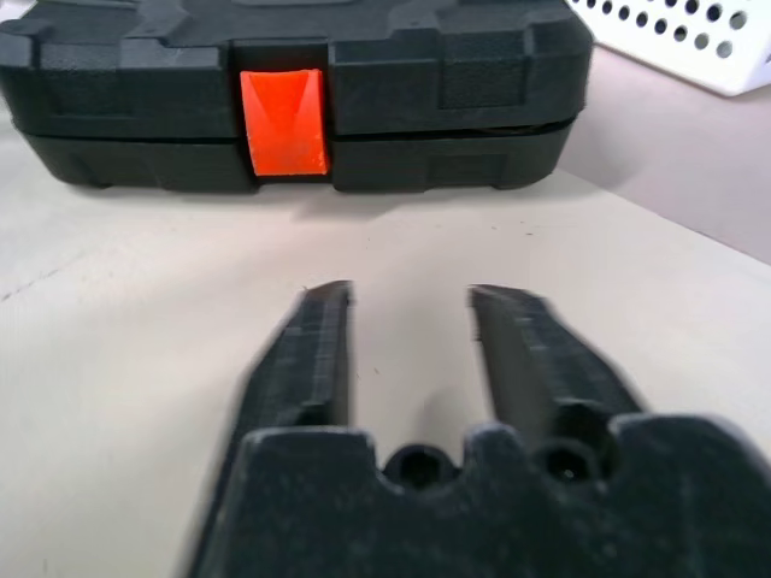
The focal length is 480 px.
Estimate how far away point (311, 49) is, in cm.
16.7
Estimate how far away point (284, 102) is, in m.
0.170
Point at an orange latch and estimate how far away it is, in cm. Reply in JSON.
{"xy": [282, 101], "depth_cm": 17.0}
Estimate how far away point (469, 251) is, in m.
0.183
